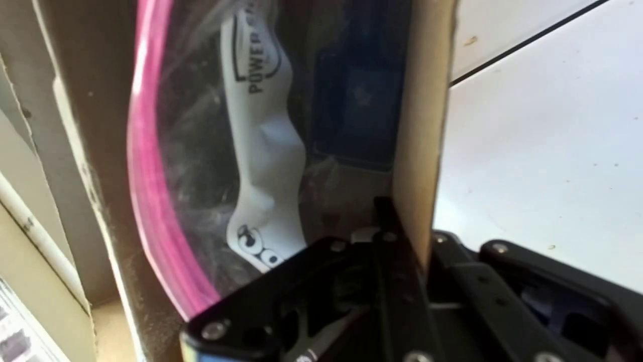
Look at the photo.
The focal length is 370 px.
What's nearer the camera in this picture, the point at <301, 344> or the point at <611, 102>? The point at <301, 344>
So how far away from us is the point at <434, 172> in this picture, in centimetres? 11.9cm
Using depth, how far is the point at <621, 244> from the point at <607, 304>, in centimetres? 30.5cm
How much further from the camera does the point at <614, 230> appear to be than the point at <607, 304>, in centimetres? 23.3cm
Estimate the distance from the camera to the point at <475, 76>. [centimetres] 33.1cm
